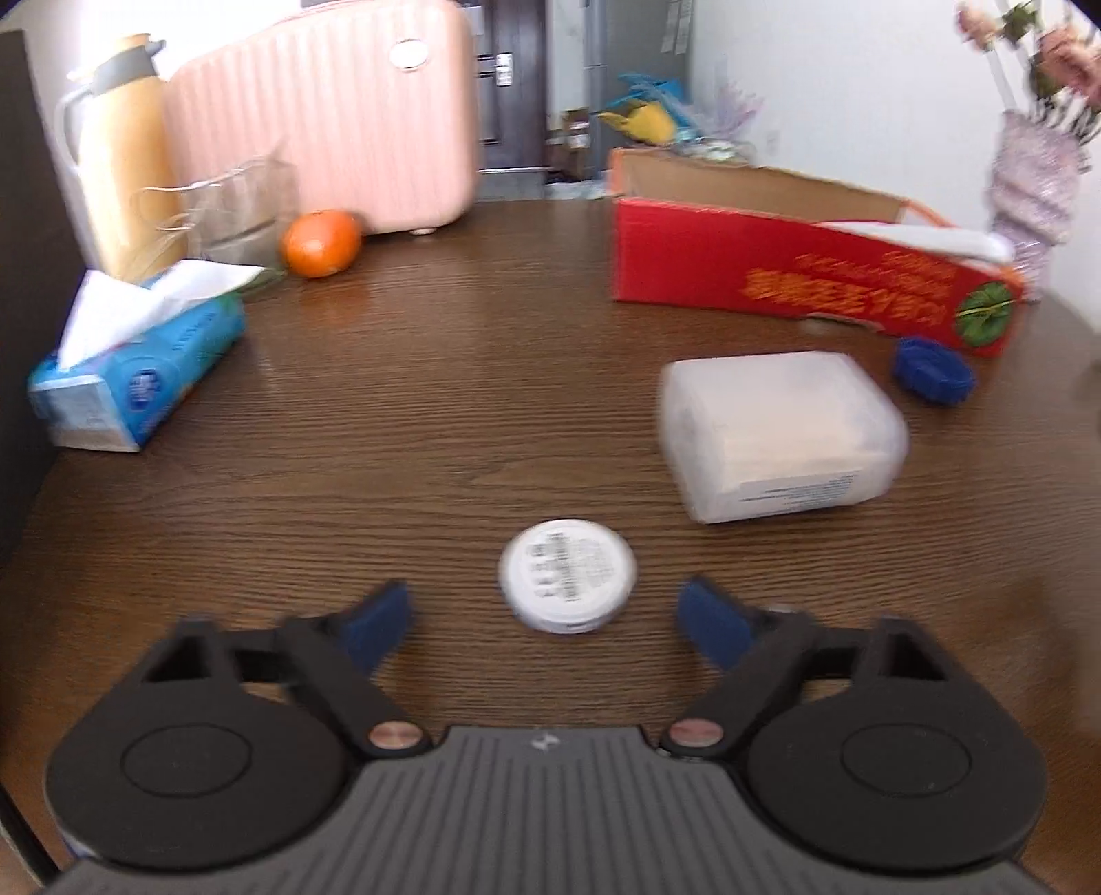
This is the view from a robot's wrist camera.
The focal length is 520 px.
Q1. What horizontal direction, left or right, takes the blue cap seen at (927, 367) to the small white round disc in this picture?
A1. left

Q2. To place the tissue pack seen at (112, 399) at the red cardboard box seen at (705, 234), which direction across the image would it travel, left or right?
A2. right

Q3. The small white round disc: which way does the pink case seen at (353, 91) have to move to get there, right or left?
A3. right

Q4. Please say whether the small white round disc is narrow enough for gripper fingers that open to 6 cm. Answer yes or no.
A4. yes

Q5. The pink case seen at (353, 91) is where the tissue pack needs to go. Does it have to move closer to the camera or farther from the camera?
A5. farther

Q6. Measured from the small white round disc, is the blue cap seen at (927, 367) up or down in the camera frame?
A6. up

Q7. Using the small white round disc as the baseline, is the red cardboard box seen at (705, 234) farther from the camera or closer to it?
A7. farther

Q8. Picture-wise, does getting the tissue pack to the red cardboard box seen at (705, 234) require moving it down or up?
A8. up

